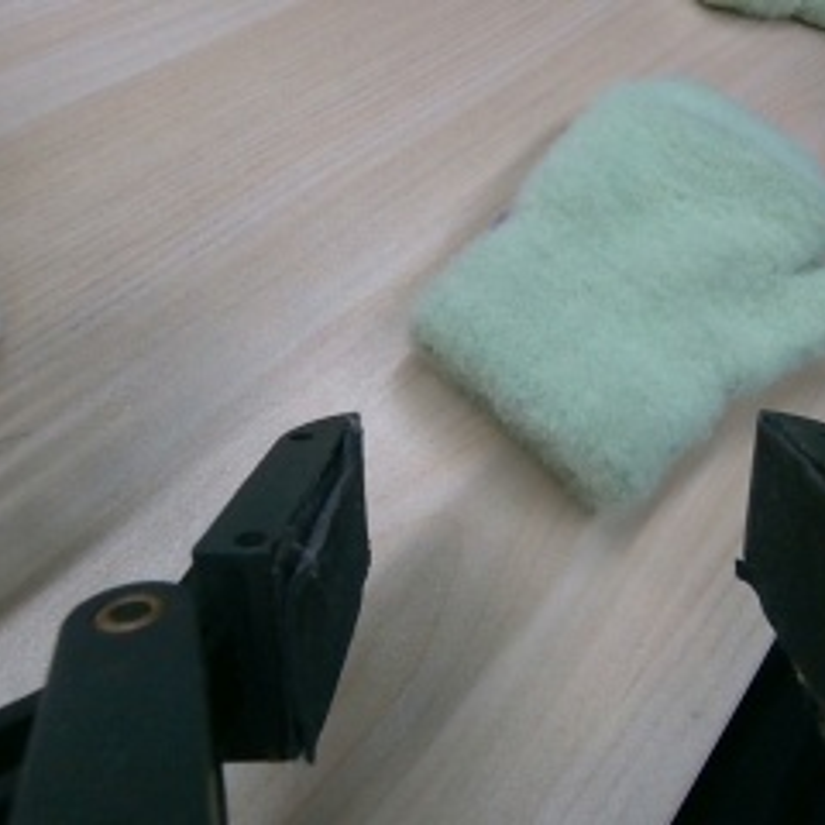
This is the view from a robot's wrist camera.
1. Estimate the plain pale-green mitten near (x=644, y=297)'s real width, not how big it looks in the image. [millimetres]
65mm
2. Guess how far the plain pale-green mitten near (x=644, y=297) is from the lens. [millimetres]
152mm
